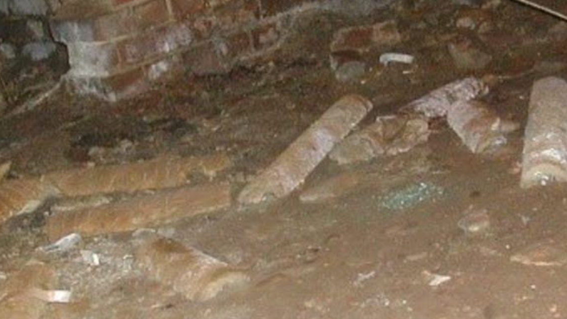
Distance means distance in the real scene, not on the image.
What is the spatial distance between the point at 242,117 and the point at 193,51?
2.40 feet

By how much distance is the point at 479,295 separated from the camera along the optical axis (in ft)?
7.88

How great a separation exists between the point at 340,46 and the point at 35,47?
150 cm

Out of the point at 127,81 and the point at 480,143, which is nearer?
the point at 480,143

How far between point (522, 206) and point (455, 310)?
0.55 meters

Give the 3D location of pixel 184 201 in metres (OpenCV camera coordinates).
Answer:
(-0.31, 0.13, 3.19)

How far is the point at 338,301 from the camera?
98.6 inches

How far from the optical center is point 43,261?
3.00 meters

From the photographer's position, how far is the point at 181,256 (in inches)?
111

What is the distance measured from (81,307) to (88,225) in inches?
19.0

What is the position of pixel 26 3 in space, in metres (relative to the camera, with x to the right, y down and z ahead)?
(-1.20, -0.73, 4.79)

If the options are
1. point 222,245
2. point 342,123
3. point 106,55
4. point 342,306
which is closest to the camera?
point 342,306

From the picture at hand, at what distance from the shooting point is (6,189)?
3463 mm

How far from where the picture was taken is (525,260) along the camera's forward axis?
2.52 meters

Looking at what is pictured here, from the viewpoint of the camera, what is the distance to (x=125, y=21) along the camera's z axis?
433 cm

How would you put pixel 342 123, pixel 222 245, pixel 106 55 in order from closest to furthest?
pixel 222 245 → pixel 342 123 → pixel 106 55

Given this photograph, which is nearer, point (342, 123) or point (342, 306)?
point (342, 306)

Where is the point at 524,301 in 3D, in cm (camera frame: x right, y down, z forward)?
(54, 32, 235)

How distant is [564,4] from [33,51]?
8.11 ft

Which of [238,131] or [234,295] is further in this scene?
[238,131]

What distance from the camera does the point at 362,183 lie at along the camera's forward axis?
3.17 meters

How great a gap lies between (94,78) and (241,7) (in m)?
0.76

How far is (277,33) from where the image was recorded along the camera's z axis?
4795 mm
